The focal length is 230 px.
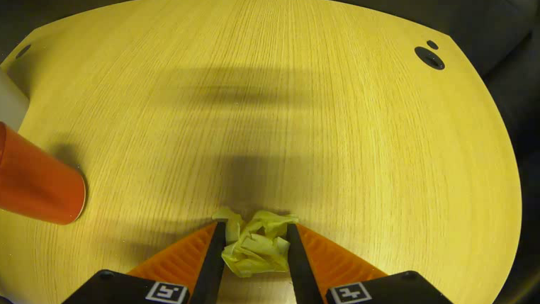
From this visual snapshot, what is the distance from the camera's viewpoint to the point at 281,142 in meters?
0.183

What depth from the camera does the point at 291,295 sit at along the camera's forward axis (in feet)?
0.429

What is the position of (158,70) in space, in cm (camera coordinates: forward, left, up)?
(20.7, 11.9, 9.9)

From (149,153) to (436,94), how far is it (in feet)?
1.120

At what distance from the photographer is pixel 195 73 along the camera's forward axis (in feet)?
0.682

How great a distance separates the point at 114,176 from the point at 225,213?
0.102 metres

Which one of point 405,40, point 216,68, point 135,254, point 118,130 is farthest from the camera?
point 405,40

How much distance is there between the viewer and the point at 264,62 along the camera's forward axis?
22.1 cm

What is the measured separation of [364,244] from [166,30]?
13.80 inches

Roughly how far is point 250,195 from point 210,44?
0.197m

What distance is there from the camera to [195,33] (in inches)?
9.32

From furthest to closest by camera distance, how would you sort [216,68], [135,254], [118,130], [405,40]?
1. [405,40]
2. [216,68]
3. [118,130]
4. [135,254]

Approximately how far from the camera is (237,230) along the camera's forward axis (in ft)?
0.460

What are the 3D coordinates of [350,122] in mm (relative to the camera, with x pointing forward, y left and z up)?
(198, -75, 30)

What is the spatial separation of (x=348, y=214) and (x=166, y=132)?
16.8 centimetres

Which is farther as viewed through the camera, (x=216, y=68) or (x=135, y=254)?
(x=216, y=68)

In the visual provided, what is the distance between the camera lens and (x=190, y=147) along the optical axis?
0.572 ft

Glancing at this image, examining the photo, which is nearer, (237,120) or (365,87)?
(237,120)

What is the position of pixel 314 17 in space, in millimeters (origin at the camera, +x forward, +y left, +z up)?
(270, -70, 220)

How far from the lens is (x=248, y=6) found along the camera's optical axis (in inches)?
10.76

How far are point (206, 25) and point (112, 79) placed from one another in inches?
5.66

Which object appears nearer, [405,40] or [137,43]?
[137,43]

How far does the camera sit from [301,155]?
18.0 centimetres
